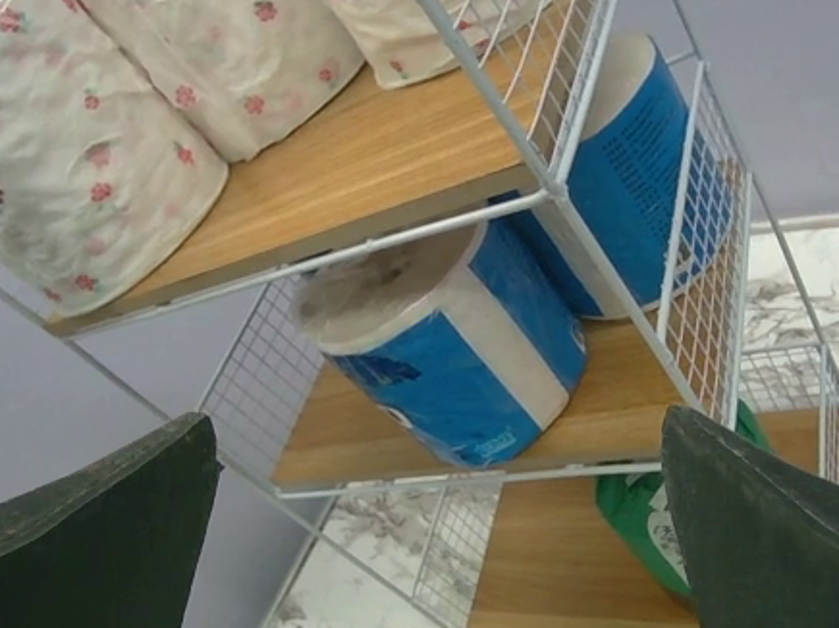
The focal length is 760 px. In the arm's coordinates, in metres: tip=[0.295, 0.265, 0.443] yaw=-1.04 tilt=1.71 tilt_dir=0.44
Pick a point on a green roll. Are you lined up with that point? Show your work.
Green roll: at (629, 499)
Spot straight below the gripper: below the image
Gap right in the image ~ -0.055 m
Gap up in the image ~ 0.183 m
Image right, in the arm's axes = (cos(yaw), sin(yaw)) = (cos(-1.04), sin(-1.04)) = (0.506, -0.862)
Image up, in the arm's axes = (-sin(yaw), cos(yaw)) = (0.862, 0.506)
Move = gap right * image right + gap up * image up = -0.055 * (0.506, -0.862) + 0.183 * (0.862, 0.506) = (0.130, 0.140) m
New position = tip + move = (0.295, 0.265) + (0.130, 0.140) = (0.425, 0.405) m
Distance to move = sqrt(0.130**2 + 0.140**2) = 0.191 m
Lined up (within 0.02 m)? 0.191 >= 0.02, so no
